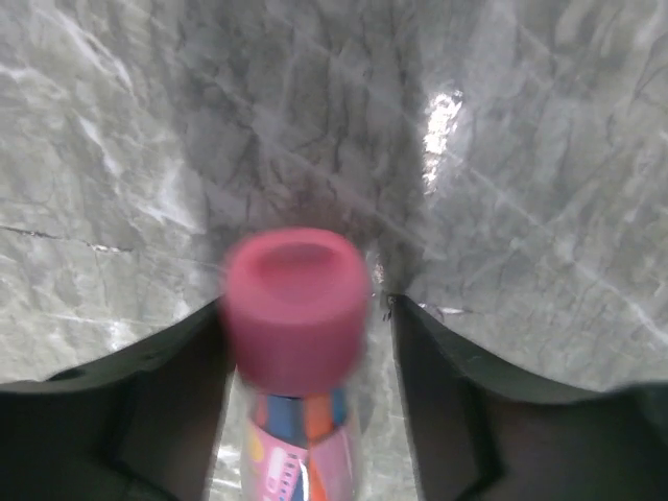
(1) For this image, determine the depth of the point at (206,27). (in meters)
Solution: approximately 0.104 m
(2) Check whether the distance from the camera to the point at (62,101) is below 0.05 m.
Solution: nope
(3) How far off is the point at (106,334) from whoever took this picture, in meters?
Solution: approximately 0.161 m
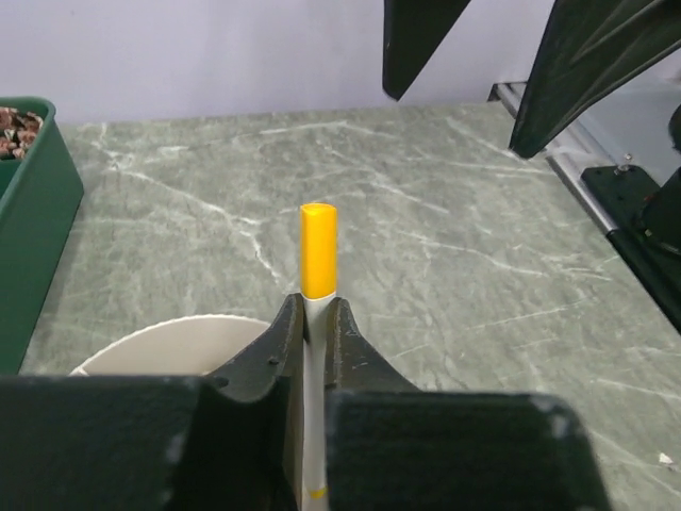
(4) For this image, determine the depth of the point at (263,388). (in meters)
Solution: approximately 0.071 m
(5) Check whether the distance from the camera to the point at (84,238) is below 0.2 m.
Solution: nope
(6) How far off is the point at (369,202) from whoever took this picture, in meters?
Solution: approximately 0.402 m
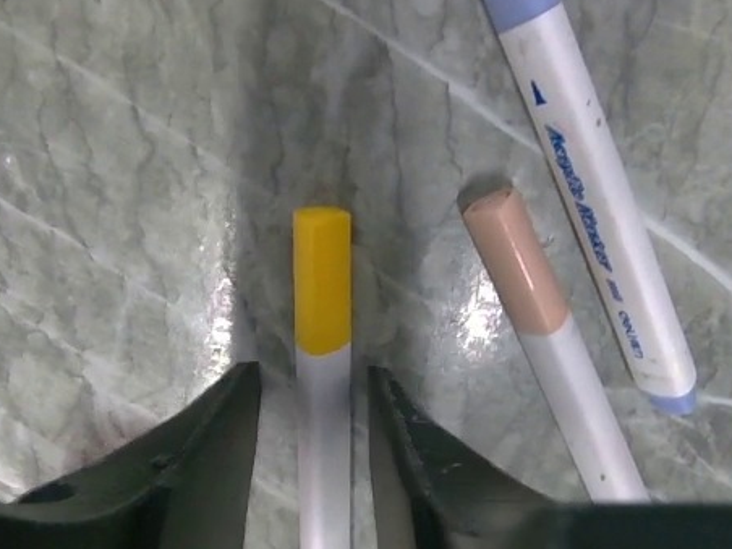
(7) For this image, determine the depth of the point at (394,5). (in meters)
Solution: approximately 0.127 m
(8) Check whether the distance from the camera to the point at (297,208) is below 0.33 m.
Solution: yep
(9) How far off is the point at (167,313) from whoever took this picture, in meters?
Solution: approximately 0.146 m
